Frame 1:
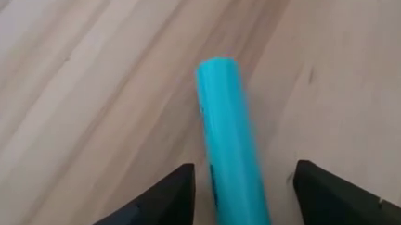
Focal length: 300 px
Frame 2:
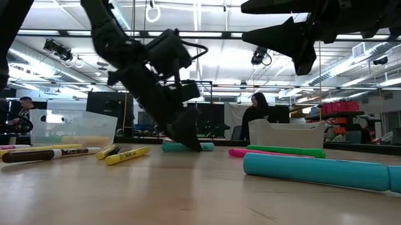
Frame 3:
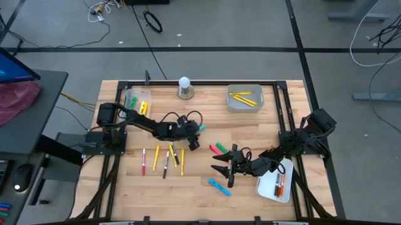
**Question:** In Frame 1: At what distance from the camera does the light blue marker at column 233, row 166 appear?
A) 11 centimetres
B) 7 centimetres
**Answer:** B) 7 centimetres

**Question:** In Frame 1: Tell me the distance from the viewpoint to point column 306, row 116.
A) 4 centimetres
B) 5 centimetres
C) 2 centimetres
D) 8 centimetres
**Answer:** D) 8 centimetres

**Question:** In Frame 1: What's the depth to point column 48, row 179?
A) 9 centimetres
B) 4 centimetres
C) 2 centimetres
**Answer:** A) 9 centimetres

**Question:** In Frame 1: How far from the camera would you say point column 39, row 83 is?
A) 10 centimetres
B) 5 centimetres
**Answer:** A) 10 centimetres

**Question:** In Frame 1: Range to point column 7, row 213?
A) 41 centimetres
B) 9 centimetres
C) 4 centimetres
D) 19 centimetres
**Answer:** B) 9 centimetres

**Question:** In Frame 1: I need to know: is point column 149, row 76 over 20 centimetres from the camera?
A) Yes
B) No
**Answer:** B) No

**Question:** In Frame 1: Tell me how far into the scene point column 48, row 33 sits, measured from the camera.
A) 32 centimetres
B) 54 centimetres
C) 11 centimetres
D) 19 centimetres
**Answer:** C) 11 centimetres

